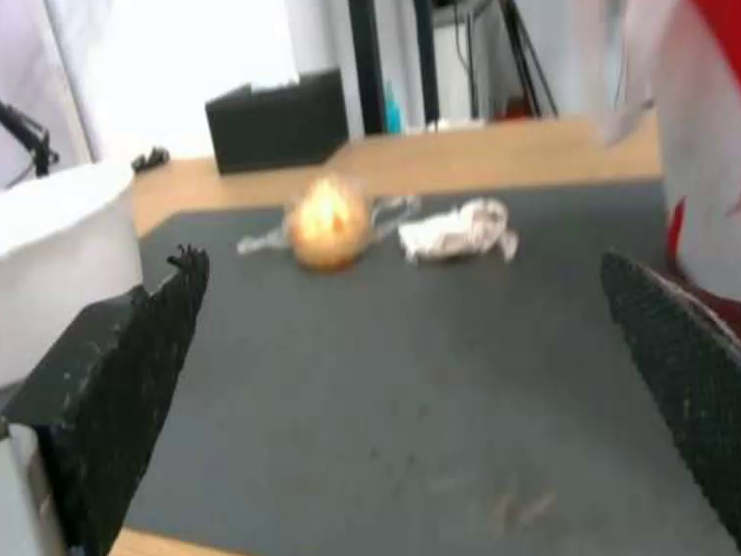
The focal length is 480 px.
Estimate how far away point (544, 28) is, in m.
2.786
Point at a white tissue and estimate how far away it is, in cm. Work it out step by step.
Position in the image: (472, 228)
Edges: (398, 230), (508, 229)
Apparent size = √((508 - 398)² + (230 - 229)²) = 110 px
Actual size ≈ 10.0 cm
Depth = focal length × actual size / apparent size = 480 × 10.0 / 110 = 43.6 cm
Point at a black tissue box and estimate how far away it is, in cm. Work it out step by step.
Position in the image: (281, 127)
Edges: (211, 136), (345, 113)
Apparent size = √((345 - 211)² + (136 - 113)²) = 136 px
Actual size ≈ 22.5 cm
Depth = focal length × actual size / apparent size = 480 × 22.5 / 136 = 79.4 cm
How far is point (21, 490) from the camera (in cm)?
6.4
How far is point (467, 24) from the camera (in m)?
1.788
